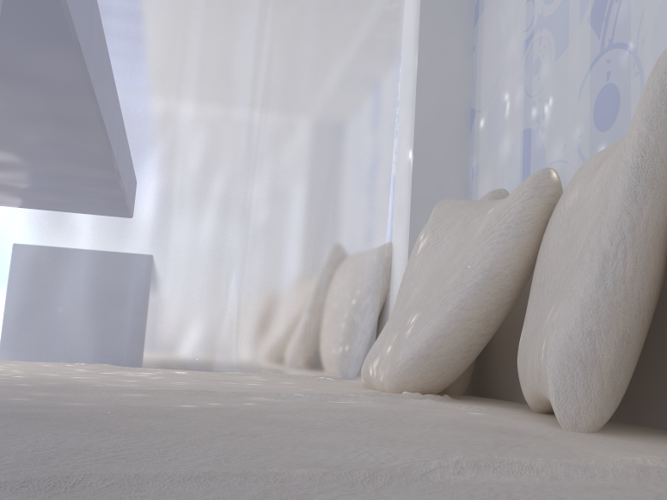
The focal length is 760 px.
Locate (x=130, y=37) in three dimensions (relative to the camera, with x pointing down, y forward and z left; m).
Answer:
(-0.68, 2.45, 0.65)

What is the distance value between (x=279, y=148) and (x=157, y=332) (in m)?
0.71

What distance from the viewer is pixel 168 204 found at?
2.43 meters

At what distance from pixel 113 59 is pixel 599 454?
7.00 ft

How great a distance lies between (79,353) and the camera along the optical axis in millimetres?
2307

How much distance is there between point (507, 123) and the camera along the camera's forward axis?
2.28m

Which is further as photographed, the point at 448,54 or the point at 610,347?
the point at 448,54

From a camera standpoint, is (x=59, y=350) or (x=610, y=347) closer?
(x=610, y=347)

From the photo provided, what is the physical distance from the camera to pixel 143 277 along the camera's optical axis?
2.39 metres

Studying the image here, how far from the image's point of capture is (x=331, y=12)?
2.60 m

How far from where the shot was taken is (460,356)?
139 cm

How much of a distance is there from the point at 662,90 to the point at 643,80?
0.72 metres

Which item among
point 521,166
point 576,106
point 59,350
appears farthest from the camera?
point 59,350

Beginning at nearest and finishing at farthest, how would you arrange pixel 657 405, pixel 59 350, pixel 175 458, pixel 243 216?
1. pixel 175 458
2. pixel 657 405
3. pixel 59 350
4. pixel 243 216

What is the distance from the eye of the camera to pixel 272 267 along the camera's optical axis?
2.47 meters

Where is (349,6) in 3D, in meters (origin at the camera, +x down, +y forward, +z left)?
(-0.85, 2.62, -0.06)

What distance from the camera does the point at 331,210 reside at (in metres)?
2.52

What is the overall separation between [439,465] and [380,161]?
2.09 m

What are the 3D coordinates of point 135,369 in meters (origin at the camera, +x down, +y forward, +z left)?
(0.30, 1.92, 0.49)

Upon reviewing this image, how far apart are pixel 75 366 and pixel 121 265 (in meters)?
0.49

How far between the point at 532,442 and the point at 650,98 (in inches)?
18.8

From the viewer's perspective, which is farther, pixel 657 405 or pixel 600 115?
pixel 600 115

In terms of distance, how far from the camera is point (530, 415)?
112cm
